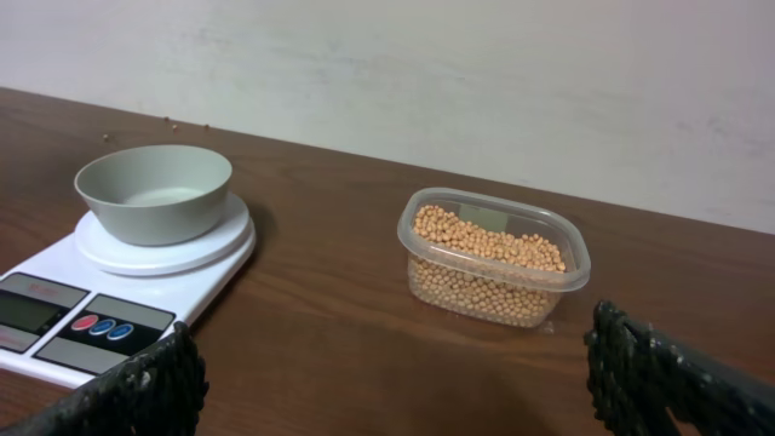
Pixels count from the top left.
Suppose the bowl at (151, 188) gets flicked horizontally so it leaves the picture as soon as possible. Does it go left or right?
Left
If the scale at (95, 297) were pushed to the right in the image, would it end up nearer the photo's centre?
Yes
